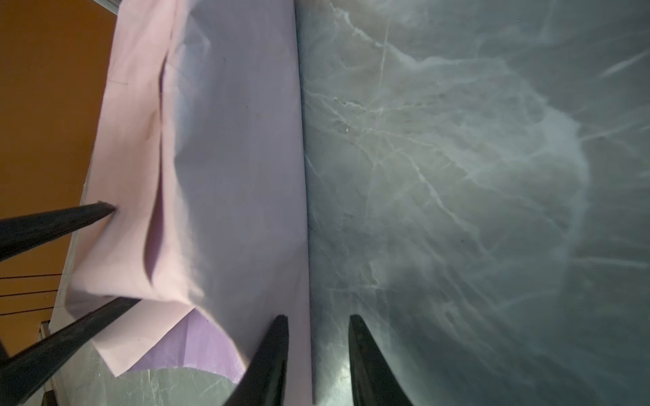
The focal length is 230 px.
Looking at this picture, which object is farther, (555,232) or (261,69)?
(261,69)

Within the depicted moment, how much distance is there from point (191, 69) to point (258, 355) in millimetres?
98

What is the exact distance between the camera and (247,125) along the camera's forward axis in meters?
0.107

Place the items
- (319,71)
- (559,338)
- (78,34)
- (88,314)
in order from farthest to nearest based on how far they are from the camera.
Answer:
1. (78,34)
2. (319,71)
3. (88,314)
4. (559,338)

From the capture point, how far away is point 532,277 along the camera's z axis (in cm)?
8.2

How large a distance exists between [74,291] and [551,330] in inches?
8.23

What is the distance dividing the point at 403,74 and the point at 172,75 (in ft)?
0.355

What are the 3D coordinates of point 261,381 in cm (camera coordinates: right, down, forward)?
(-1.5, 4.7, 6.2)

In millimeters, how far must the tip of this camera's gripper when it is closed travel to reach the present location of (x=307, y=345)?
39

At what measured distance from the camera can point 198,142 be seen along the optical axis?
0.086 metres

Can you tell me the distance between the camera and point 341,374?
115 mm

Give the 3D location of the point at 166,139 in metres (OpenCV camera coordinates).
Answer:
(-0.053, -0.019, 0.080)

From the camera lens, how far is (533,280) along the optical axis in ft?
0.268

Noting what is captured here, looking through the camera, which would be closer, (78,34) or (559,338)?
(559,338)

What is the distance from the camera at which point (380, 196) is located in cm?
11.8

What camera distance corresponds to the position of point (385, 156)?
120mm

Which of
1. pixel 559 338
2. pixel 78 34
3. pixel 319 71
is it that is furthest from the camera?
pixel 78 34

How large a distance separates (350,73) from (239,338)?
14.2 centimetres

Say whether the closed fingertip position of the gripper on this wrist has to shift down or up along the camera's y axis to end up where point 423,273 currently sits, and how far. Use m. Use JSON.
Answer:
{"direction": "up", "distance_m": 0.018}

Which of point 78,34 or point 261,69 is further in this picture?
point 78,34

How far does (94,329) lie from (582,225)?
0.194m

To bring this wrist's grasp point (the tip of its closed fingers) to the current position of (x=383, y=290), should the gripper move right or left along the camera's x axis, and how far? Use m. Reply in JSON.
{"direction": "right", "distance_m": 0.032}

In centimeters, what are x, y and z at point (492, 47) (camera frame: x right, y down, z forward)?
(7.7, -6.2, 10.1)

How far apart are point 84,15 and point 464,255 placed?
2.674 feet

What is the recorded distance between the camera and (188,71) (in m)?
0.087

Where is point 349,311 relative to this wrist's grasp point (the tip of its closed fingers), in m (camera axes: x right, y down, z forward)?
(0.017, 0.005, 0.024)

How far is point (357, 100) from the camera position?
5.34 inches
